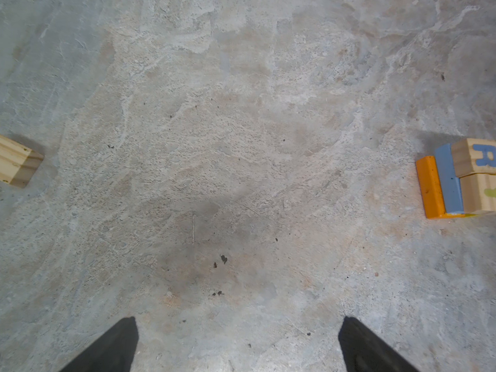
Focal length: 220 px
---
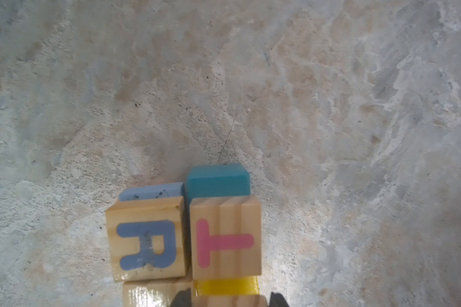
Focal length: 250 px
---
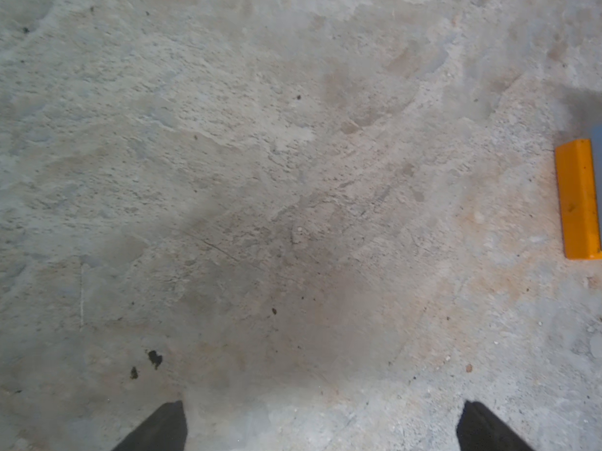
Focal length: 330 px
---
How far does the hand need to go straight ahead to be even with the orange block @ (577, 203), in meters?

The orange block @ (577, 203): 0.09 metres.

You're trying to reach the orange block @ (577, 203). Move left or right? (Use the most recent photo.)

right

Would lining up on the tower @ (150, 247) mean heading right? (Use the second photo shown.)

no

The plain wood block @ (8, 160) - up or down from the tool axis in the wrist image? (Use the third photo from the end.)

Looks like up.

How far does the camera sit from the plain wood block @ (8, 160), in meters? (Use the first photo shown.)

It's about 0.17 metres away.

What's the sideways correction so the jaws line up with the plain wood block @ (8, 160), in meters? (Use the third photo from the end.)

Estimate: 0.18 metres to the left.

